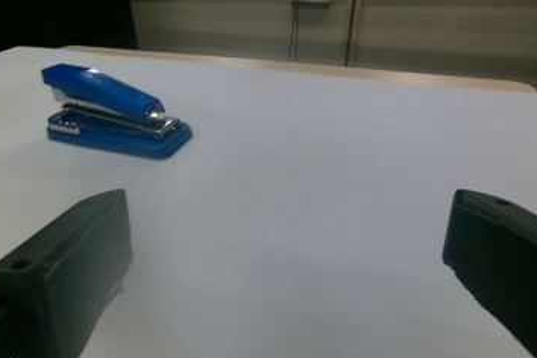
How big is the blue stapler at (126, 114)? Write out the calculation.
Actual size ~ 12.2 cm
Edges: (59, 102), (187, 125)
Size in pixels = sqrt((187 - 59)**2 + (125 - 102)**2) = 130 px
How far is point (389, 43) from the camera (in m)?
1.360
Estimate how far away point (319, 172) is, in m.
0.243
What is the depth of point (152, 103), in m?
0.269
